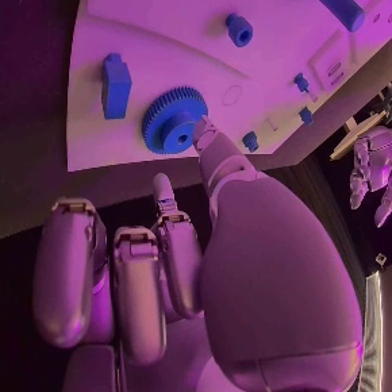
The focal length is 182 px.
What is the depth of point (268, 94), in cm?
19.2
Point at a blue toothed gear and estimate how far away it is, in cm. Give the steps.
Pixel: (173, 119)
Opposite edges: (156, 152), (188, 88)
Span in pixels = √((188 - 156)² + (152 - 88)²) = 72 px
Actual span ≈ 5.3 cm
Distance from the camera = focal length · actual span / span in pixels = 182 · 5.3 / 72 = 13.4 cm
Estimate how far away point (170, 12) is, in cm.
7.1
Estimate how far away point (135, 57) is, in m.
0.088
